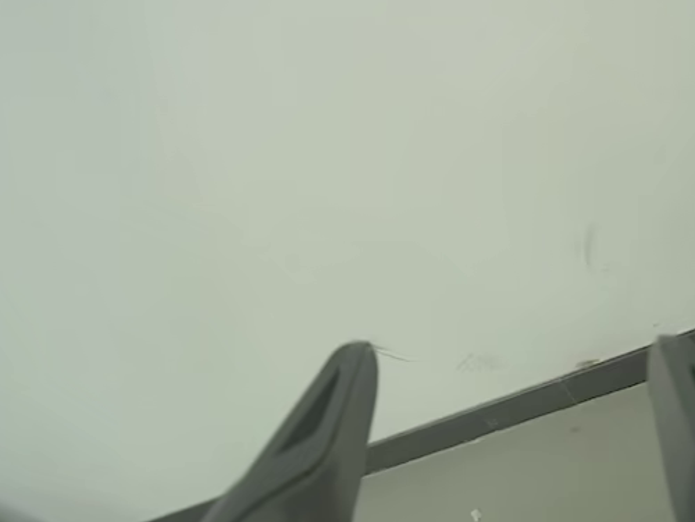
From the viewpoint of this photo, the spot at pixel (164, 450) is 0.918 m away.
The estimated distance from the spot at pixel (164, 450) to the spot at pixel (535, 3) is 0.708 m.
From the spot at pixel (246, 500) to the spot at pixel (206, 309) it is 0.679 m.
The distance from the camera to the spot at pixel (535, 3) is 0.486 m.
